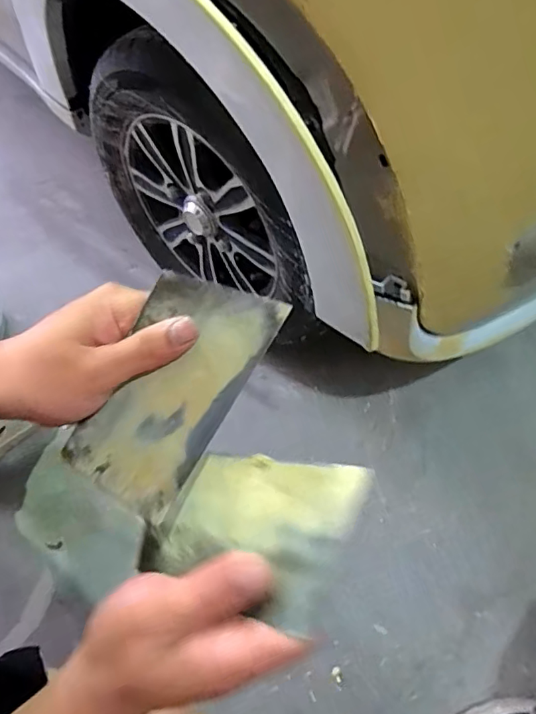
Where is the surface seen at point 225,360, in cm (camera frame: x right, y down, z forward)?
(-2.5, 0.1, 30.6)

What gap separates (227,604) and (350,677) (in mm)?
577

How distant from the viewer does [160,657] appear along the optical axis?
25.5 cm

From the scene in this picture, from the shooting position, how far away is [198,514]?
0.996ft

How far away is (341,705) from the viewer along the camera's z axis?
2.323ft

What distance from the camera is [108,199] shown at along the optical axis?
1042 mm

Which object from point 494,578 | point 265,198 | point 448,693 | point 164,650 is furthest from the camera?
point 494,578

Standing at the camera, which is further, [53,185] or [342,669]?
[53,185]

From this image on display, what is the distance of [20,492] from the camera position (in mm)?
801

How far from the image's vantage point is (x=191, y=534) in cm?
30.3

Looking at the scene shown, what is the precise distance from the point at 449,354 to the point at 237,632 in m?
0.561

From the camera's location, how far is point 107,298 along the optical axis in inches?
11.77

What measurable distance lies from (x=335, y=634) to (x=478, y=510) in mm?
298

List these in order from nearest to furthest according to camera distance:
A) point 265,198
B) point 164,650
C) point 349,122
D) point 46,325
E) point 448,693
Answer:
point 164,650
point 46,325
point 349,122
point 265,198
point 448,693

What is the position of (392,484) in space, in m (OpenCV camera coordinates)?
(0.198, 0.203, 0.861)

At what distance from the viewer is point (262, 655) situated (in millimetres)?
246

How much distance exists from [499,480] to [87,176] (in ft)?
3.176

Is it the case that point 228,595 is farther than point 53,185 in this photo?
No

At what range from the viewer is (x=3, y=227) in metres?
1.023

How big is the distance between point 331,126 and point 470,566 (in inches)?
26.04

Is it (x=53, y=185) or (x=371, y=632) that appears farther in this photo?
(x=53, y=185)

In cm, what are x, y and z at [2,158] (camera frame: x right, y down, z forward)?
(-56.3, -42.2, 108.6)

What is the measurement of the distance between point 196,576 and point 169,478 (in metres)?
0.066
